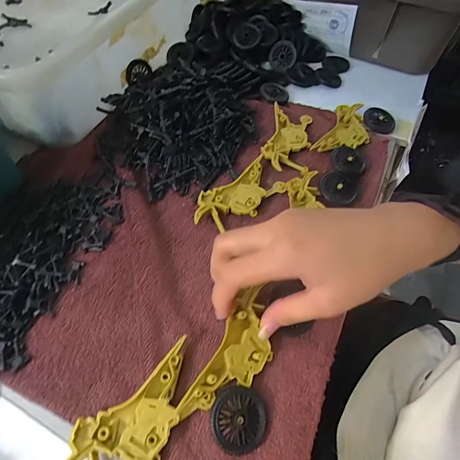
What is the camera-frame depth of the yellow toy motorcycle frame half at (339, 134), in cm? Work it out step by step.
Opposite edges: (313, 143), (367, 143)
Physical size across the line of sight ≈ 6.1 cm
Size in the image = 367 - 313 = 54 px
Focal length ≈ 310 px
Distance from the camera = focal length × physical size / size in the image = 310 × 6.1 / 54 = 35.0 cm
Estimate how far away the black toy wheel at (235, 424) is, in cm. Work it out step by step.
Opposite edges: (235, 383), (235, 456)
Physical size across the line of sight ≈ 4.8 cm
Size in the image = 456 - 383 = 73 px
Distance from the camera = focal length × physical size / size in the image = 310 × 4.8 / 73 = 20.4 cm
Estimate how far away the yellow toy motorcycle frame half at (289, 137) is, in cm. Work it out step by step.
Opposite edges: (275, 102), (302, 170)
Physical size across the line of sight ≈ 8.3 cm
Size in the image = √((302 - 275)² + (170 - 102)²) = 73 px
Distance from the camera = focal length × physical size / size in the image = 310 × 8.3 / 73 = 35.2 cm
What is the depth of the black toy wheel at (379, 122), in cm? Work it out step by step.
Opposite edges: (363, 121), (395, 121)
Physical size across the line of sight ≈ 3.8 cm
Size in the image = 395 - 363 = 32 px
Distance from the camera = focal length × physical size / size in the image = 310 × 3.8 / 32 = 36.8 cm
